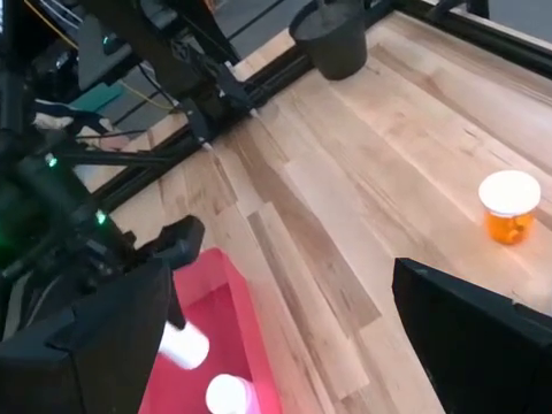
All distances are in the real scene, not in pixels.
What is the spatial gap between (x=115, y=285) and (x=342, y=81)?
616 millimetres

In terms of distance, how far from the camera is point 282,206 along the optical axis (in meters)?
0.539

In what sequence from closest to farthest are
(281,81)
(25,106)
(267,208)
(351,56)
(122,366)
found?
(122,366), (25,106), (267,208), (351,56), (281,81)

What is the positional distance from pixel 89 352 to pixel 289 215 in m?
0.467

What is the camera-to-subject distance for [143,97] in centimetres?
291.7

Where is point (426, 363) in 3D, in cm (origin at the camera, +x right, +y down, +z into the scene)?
(3.7, 3.9, 9.4)

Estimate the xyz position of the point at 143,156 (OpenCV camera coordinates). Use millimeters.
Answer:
(-251, -95, 689)

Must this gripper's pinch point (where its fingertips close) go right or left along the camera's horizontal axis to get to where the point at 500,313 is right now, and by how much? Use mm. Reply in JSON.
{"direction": "right", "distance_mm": 40}

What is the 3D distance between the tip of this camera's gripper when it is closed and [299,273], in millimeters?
363

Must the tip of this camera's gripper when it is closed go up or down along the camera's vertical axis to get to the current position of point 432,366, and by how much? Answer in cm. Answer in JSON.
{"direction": "down", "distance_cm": 1.9}

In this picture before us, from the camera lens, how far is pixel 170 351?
1.184 ft

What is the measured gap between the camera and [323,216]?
49.7 centimetres

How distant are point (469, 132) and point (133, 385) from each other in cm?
49.1

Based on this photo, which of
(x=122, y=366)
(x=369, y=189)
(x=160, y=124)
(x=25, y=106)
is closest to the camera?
(x=122, y=366)

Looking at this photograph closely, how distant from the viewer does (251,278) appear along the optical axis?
1.619ft

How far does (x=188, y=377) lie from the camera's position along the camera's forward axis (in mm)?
452

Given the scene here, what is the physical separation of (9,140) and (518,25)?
201.7 centimetres

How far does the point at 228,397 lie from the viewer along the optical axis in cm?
34.2

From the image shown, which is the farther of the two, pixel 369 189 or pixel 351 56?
pixel 351 56

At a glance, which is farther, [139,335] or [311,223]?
[311,223]

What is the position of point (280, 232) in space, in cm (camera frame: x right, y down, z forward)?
(0.5, 3.5, 51.5)

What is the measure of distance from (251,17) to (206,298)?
2.722 m

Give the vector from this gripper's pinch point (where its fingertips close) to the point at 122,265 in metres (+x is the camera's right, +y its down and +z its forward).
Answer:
(-0.133, 0.031, 0.198)

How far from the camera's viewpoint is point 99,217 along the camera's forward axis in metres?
0.305

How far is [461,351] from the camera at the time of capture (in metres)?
0.080

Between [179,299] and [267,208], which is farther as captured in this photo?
[267,208]
